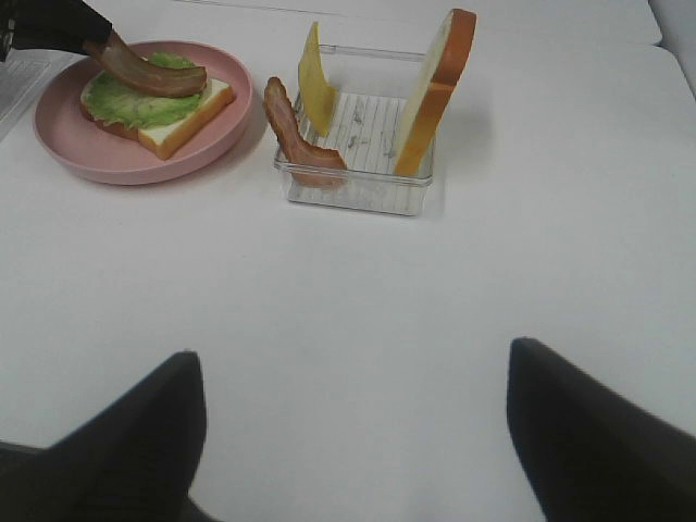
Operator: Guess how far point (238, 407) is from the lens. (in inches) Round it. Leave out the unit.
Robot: 14
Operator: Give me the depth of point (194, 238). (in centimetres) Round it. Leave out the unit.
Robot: 46
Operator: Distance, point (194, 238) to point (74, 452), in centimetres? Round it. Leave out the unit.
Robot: 39
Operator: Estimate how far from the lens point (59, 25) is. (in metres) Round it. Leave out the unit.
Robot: 0.46
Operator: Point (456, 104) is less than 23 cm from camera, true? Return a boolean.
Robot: false
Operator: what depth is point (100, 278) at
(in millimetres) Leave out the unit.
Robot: 429
